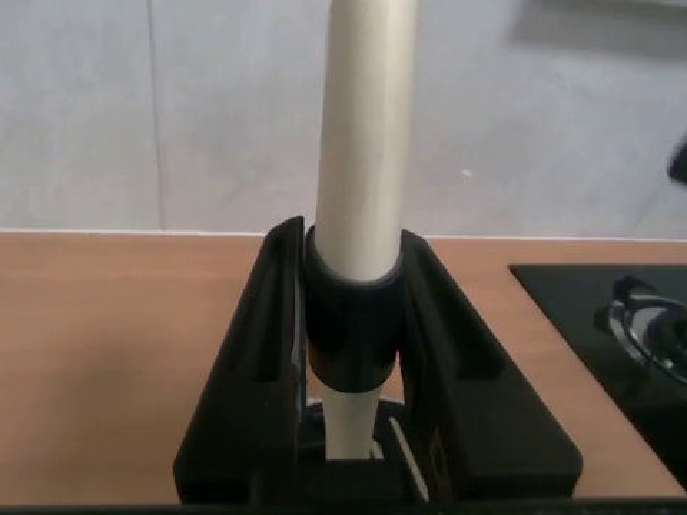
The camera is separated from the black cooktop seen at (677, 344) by 52.8 cm.
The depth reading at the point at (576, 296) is 60.0 cm.
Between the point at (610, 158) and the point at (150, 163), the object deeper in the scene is the point at (610, 158).
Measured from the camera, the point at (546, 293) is 59.1 cm away.
